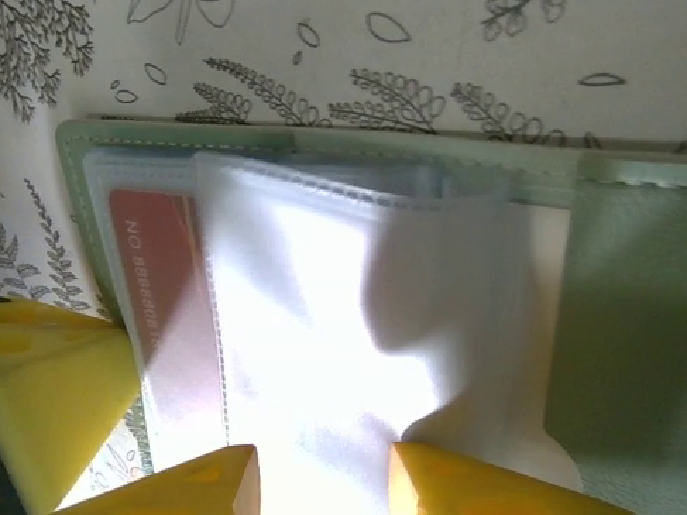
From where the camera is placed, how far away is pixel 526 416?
0.278 feet

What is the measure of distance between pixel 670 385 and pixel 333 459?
0.184 ft

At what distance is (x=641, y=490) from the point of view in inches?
3.22

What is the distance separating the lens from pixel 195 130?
0.102 metres

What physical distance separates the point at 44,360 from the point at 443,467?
8.0 centimetres

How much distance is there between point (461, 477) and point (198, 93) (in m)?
0.077

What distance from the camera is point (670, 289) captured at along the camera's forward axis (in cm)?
7.2

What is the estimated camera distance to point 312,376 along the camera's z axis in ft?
0.310

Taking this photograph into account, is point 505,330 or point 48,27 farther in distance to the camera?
point 48,27

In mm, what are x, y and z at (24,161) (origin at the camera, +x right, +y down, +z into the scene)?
(-80, -24, 133)

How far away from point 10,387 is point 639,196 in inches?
4.26

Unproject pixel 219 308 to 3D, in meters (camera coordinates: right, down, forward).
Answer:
(-0.023, 0.009, 0.101)

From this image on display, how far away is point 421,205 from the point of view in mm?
73

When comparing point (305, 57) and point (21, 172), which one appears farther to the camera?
point (21, 172)

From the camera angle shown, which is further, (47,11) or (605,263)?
(47,11)

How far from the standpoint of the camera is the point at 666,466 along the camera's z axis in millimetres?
79

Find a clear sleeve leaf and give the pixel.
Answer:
(343,332)

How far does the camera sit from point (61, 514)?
67mm
